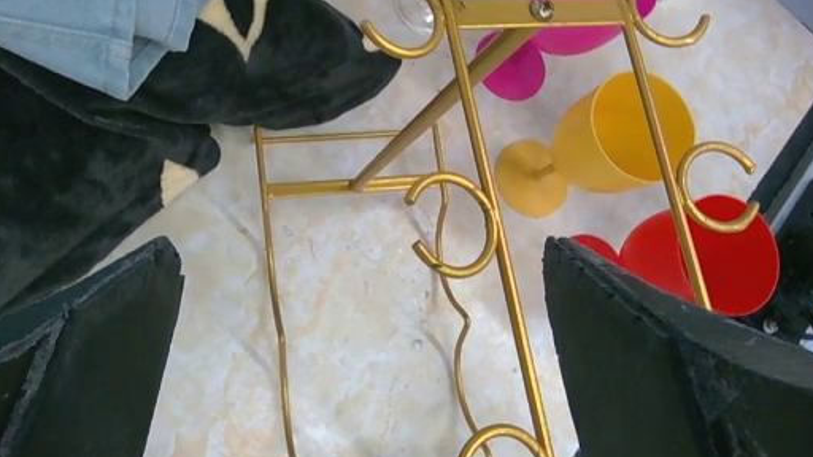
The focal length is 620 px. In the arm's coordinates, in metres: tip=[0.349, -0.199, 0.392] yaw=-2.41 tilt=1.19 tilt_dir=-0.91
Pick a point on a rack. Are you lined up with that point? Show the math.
Rack: pixel (518, 16)
Where the gripper would land if it went straight down: (290, 339)
Error right in the image ≈ 0.065 m
Error up in the image ≈ 0.100 m
Image right, in the arm's axes = (cos(yaw), sin(yaw)) = (cos(-2.41), sin(-2.41)) = (-0.744, -0.668)
Image up, in the arm's axes = (-sin(yaw), cos(yaw)) = (0.668, -0.744)
Move = error right · image right + error up · image up = 0.065 · (-0.744, -0.668) + 0.100 · (0.668, -0.744) = (0.018, -0.118) m
Goal = tip + move = (0.349, -0.199) + (0.018, -0.118) = (0.367, -0.317) m
Length of the move = √(0.018² + (-0.118)²) = 0.119 m
Lined up (within 0.02 m)? 0.119 ≥ 0.02, so no
